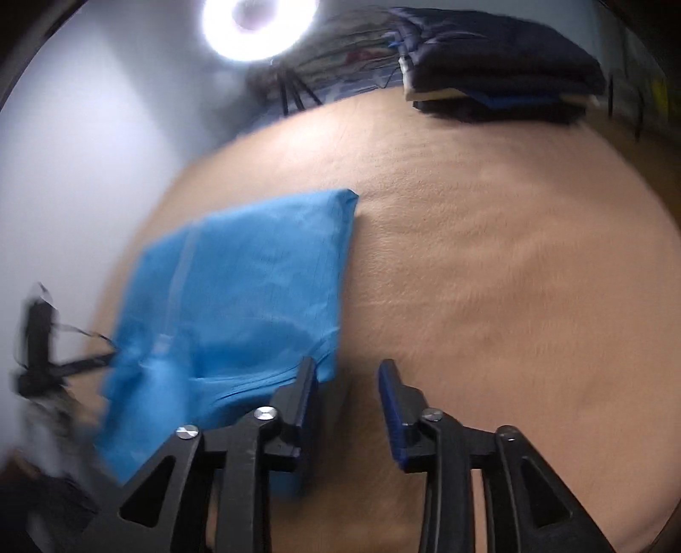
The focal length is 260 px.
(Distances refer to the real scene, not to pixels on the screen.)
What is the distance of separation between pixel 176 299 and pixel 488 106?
1.414ft

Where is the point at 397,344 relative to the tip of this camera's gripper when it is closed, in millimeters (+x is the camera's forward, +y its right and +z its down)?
(19, 34, -3)

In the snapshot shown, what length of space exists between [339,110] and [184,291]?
46.1 cm

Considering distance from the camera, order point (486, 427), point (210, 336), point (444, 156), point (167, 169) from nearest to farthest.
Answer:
1. point (486, 427)
2. point (210, 336)
3. point (444, 156)
4. point (167, 169)

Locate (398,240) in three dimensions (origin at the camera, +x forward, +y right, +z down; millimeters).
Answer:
(193, 46, -36)

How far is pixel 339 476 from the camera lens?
115mm

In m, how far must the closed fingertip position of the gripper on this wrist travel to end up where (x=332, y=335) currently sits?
0.014

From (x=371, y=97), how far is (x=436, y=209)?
0.432m

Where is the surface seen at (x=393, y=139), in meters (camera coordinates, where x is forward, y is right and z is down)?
(0.292, 0.071, -0.192)

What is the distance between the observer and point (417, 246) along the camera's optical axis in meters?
0.183

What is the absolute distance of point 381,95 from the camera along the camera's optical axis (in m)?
0.441

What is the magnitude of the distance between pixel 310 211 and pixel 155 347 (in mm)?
176

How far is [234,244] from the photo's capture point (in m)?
0.206

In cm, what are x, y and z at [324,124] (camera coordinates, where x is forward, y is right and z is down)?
(41.4, -2.6, -30.3)

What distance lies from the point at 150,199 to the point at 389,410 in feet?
2.654

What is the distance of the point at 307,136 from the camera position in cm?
40.2

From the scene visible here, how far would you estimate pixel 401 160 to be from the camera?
0.838 feet

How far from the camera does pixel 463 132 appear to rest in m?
0.252

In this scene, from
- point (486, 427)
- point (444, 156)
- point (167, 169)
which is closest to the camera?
point (486, 427)

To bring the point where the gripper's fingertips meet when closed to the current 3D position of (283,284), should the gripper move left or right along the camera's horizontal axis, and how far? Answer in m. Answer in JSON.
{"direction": "left", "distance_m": 0.037}

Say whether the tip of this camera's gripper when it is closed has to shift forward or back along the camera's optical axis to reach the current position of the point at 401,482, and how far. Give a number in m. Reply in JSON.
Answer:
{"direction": "back", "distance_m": 0.026}

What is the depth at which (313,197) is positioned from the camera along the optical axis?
21.2 centimetres

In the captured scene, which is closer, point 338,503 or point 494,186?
point 338,503

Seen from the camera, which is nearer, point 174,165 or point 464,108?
point 464,108

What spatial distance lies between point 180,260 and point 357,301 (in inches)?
7.26

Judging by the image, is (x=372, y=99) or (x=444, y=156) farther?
(x=372, y=99)

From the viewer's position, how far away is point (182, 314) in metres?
0.185
